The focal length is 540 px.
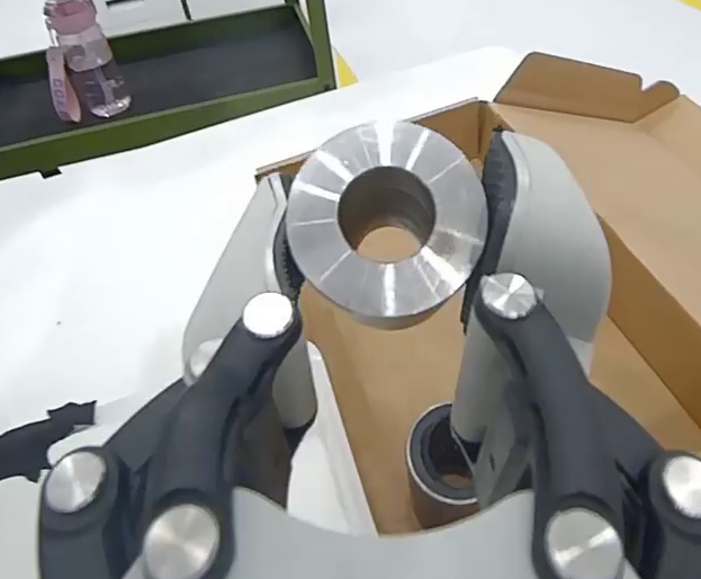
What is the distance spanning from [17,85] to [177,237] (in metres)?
0.846

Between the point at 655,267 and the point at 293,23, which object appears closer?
the point at 655,267

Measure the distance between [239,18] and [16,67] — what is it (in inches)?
17.95

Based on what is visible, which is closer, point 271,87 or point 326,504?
point 326,504

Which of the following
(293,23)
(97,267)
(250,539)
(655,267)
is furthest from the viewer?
(293,23)

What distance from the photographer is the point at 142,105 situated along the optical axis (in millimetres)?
986

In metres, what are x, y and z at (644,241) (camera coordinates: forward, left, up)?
(0.344, -0.195, 0.029)

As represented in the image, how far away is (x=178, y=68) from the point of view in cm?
105.1

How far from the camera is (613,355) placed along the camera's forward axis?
367mm

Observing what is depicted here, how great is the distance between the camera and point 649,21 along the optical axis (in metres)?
1.701

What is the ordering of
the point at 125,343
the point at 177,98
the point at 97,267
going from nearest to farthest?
the point at 125,343 → the point at 97,267 → the point at 177,98

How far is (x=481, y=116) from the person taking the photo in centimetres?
46.3

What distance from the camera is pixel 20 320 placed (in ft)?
1.573

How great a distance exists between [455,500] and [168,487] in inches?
8.92

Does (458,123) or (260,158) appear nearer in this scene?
(458,123)

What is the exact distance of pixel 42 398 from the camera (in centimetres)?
43.3

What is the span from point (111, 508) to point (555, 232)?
80 mm

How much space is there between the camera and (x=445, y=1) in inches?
75.75

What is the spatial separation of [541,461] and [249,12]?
3.940ft

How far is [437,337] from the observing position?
400 mm

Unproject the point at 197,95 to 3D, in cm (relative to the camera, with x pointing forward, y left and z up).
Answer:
(98.3, 29.3, 35.7)

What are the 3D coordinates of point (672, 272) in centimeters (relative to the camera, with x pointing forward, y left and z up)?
(32.8, -20.4, 0.8)

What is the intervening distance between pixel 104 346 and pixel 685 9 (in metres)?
2.206
